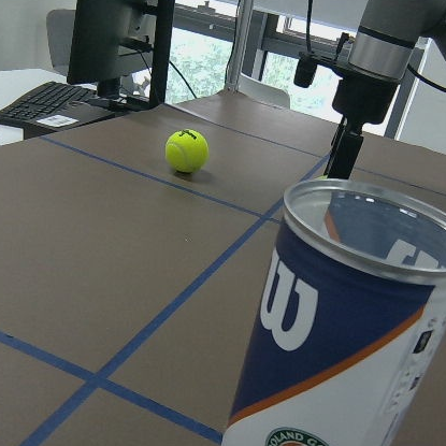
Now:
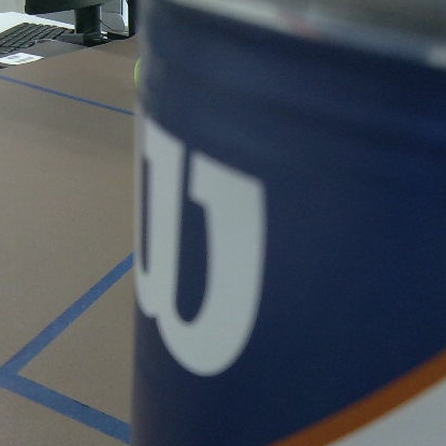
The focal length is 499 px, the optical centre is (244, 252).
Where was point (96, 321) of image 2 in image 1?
[156, 346]
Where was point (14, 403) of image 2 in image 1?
[108, 398]
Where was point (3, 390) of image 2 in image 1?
[100, 389]
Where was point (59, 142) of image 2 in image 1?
[109, 203]
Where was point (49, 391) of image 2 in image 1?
[131, 392]
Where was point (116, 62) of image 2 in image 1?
[145, 132]
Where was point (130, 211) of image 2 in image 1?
[171, 264]
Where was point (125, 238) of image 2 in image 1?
[169, 285]
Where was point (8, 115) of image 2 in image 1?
[64, 177]
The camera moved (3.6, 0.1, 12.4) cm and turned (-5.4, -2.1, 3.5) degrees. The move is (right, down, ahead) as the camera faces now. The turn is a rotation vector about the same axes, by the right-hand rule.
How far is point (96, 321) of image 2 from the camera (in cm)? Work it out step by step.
Same point in image 1: (156, 346)
Lens distortion: small
Without the rotation = (156, 346) rotated by (5.4, 2.1, -3.5) degrees = (180, 302)
Parallax in x = 180 − 96 = 84 px
Pixels from centre = 180 − 244 = -64 px
Depth = (focal length × move right − pixels from centre × move ahead) ÷ parallax = (499 × 3.6 − (-64) × 12.4) ÷ 84 = (1796.4 − (-793.6)) ÷ 84 = 2590 ÷ 84 = 30.8 cm
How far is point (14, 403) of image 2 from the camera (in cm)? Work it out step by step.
Same point in image 1: (108, 398)
Lens distortion: small
Without the rotation = (108, 398) rotated by (5.4, 2.1, -3.5) degrees = (138, 354)
Parallax in x = 138 − 14 = 124 px
Pixels from centre = 138 − 244 = -106 px
Depth = (focal length × move right − pixels from centre × move ahead) ÷ parallax = (499 × 3.6 − (-106) × 12.4) ÷ 124 = (1796.4 − (-1314.4)) ÷ 124 = 3110.8 ÷ 124 = 25.1 cm
